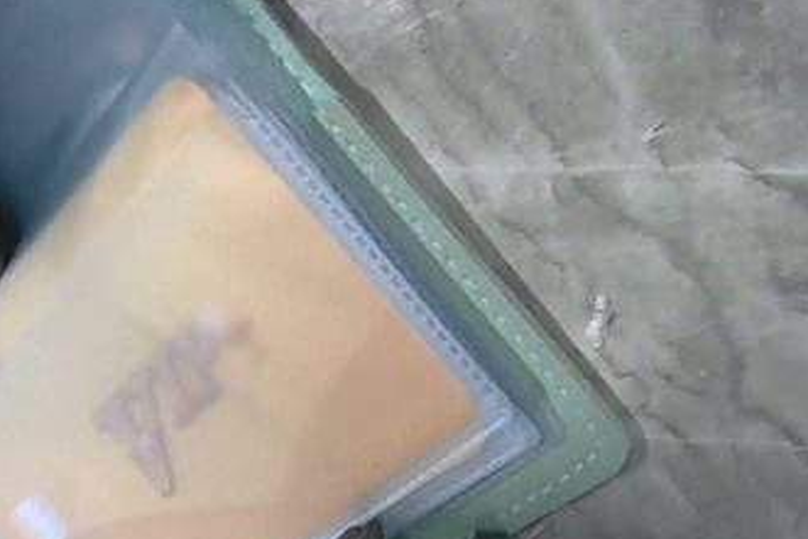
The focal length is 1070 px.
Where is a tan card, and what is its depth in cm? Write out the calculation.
Position in the image: (182, 393)
Opposite edges: (30, 246), (312, 535)
Span in the image = sqrt((312 - 30)**2 + (535 - 246)**2) = 404 px
Actual span ~ 5.6 cm
Distance = focal length * actual span / span in the image = 1070 * 5.6 / 404 = 14.8 cm
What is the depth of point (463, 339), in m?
0.14
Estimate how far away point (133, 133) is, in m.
0.14
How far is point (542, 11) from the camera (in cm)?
11.7
